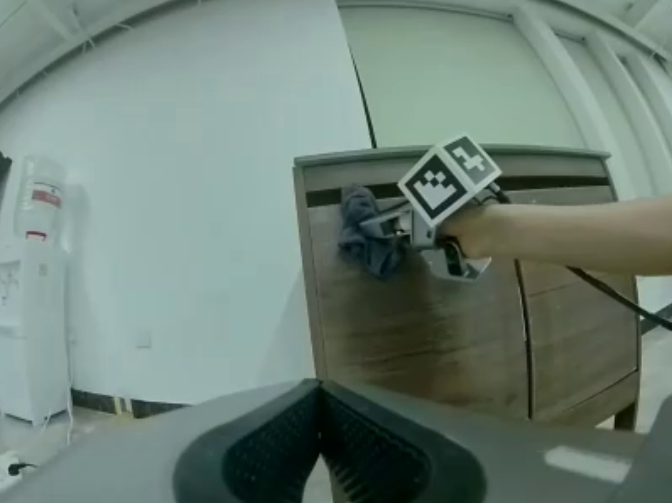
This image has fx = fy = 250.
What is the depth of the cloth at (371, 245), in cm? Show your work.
Physical span ≈ 13.9 cm
Edge pixels: (341, 200), (391, 274)
Span in the image = √((391 − 341)² + (274 − 200)²) = 89 px
Depth = focal length × physical span / span in the image = 250 × 13.9 / 89 = 39.0 cm
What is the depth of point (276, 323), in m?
0.91
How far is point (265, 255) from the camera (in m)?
0.95
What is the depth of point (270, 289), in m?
0.93
